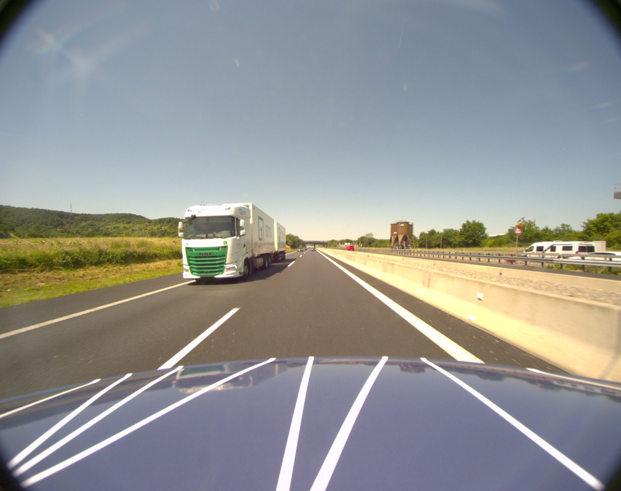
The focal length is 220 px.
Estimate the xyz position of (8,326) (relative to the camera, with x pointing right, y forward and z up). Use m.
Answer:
(-7.11, 5.11, -1.84)

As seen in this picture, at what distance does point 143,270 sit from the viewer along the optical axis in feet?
53.8

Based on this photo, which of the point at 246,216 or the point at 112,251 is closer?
the point at 246,216

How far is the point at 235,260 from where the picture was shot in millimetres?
9520

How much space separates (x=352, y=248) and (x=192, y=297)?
61.5 meters

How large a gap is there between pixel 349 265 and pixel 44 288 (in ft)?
55.2

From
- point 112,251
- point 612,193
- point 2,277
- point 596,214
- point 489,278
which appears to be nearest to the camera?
point 489,278

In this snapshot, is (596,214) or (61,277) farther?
(596,214)

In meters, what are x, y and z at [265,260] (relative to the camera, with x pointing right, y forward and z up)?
(-3.23, 15.33, -0.92)

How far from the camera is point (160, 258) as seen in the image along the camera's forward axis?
1988 cm

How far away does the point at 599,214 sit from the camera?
56.0m

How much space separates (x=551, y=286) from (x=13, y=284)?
19144mm

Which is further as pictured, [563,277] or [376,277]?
[563,277]

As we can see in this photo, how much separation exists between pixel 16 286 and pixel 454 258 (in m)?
41.9

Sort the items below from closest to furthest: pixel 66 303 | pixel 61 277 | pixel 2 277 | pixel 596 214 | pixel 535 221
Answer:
pixel 66 303, pixel 2 277, pixel 61 277, pixel 535 221, pixel 596 214

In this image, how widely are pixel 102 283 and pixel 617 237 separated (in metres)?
89.3

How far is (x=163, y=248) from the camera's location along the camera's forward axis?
69.8ft

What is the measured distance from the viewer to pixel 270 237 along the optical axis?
1708cm

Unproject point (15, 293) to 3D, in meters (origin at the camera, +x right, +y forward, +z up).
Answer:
(-12.36, 9.11, -1.89)

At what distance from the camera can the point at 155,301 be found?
7.26m

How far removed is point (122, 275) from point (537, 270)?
1154 inches

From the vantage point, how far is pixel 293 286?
9.00 meters

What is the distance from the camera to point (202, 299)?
730 centimetres
